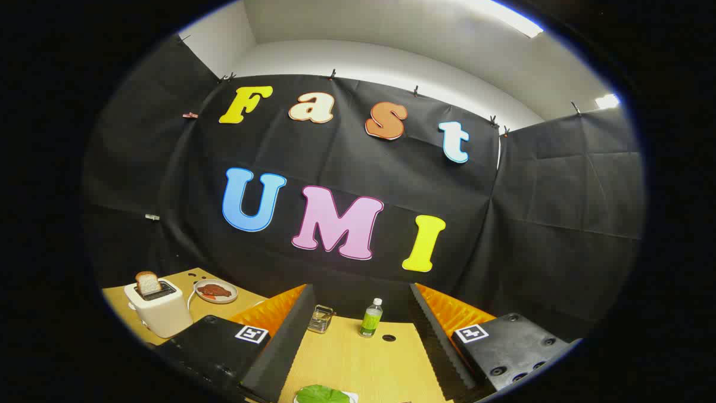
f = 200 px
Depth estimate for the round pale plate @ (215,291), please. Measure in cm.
58.8
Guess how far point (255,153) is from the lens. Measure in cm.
85.7
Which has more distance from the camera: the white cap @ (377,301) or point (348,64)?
point (348,64)
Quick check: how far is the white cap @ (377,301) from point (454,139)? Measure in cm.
95.8
